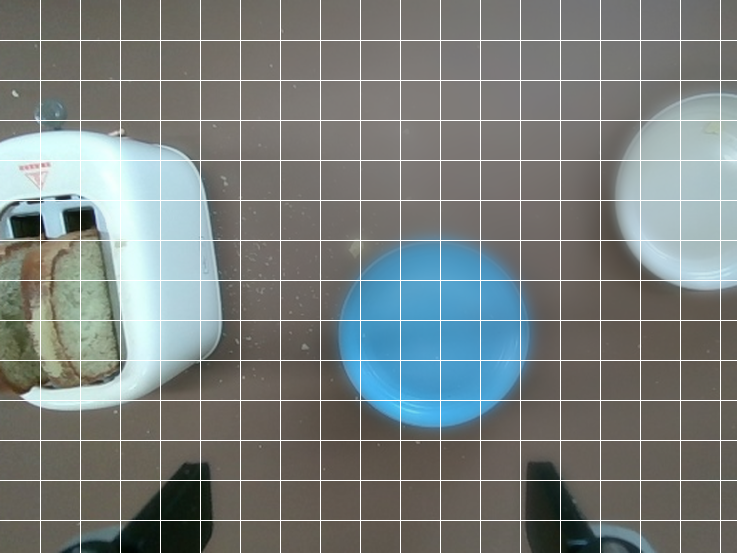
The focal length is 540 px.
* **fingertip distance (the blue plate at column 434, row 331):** 413 millimetres
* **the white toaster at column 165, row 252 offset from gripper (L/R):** left 190 millimetres
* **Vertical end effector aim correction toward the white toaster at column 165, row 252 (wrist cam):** up
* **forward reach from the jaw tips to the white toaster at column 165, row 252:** 288 millimetres
